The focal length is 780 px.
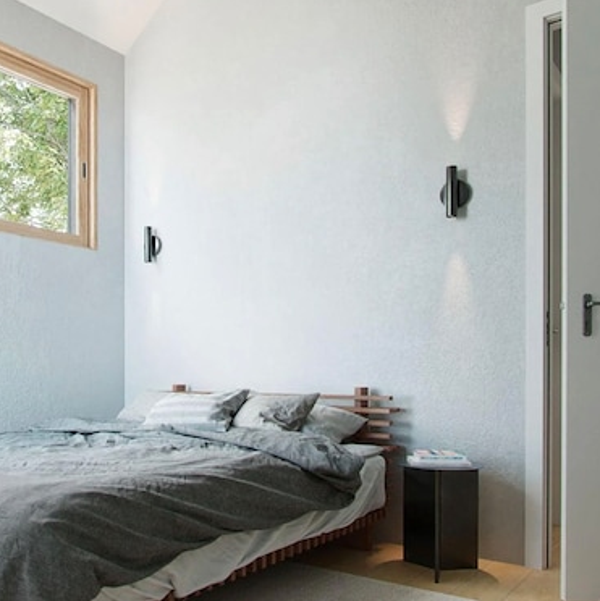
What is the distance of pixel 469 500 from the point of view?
3.26 meters

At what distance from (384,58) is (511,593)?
2.43 m

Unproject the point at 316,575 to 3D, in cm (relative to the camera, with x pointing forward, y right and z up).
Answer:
(315, 6, -108)

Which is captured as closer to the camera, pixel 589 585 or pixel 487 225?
pixel 589 585

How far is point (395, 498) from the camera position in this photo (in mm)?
3725

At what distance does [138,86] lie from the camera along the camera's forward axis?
4858 millimetres

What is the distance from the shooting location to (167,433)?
11.2ft

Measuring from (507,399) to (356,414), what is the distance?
695 mm

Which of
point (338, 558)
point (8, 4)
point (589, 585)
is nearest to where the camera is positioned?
point (589, 585)

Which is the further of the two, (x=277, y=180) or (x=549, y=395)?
(x=277, y=180)

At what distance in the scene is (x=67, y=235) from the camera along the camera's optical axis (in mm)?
4506

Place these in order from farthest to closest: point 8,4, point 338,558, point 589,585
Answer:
point 8,4, point 338,558, point 589,585

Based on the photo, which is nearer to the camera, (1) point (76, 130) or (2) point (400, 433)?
(2) point (400, 433)

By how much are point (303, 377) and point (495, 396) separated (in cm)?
100

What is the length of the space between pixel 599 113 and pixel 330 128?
1.43 metres

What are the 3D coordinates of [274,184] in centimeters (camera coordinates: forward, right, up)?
(420, -14, 62)

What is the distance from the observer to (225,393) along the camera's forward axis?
12.6 feet

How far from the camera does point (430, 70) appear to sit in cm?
369

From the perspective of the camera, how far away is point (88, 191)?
465cm

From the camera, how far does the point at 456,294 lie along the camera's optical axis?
3593 mm

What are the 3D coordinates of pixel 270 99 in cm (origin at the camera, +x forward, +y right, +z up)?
(422, -16, 110)

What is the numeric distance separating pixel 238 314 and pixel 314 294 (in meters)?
0.52

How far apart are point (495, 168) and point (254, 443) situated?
1.59 meters
